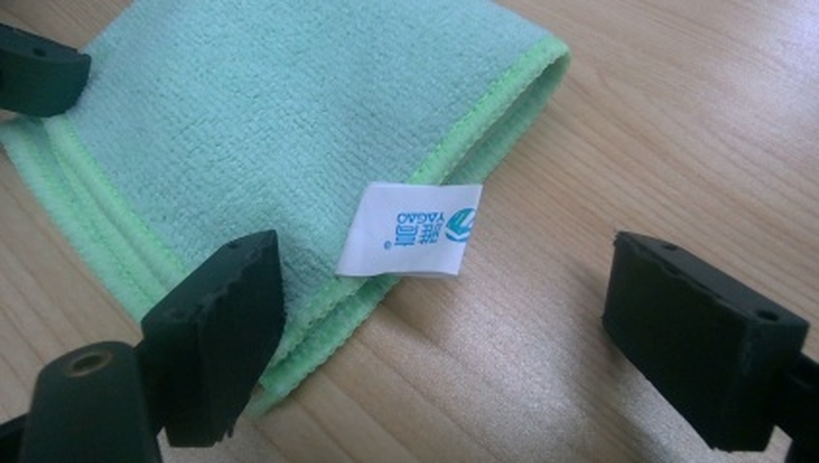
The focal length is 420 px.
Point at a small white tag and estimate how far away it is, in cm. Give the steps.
Location: (410, 228)
Edges: (408, 274), (410, 185)
Apparent size = sqrt((410 - 408)^2 + (274 - 185)^2) = 89 px
Real size: about 1.8 cm
Distance from the camera = focal length * real size / apparent size = 420 * 1.8 / 89 = 8.5 cm
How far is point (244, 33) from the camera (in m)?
0.104
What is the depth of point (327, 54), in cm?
10.8
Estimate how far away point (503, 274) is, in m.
0.108
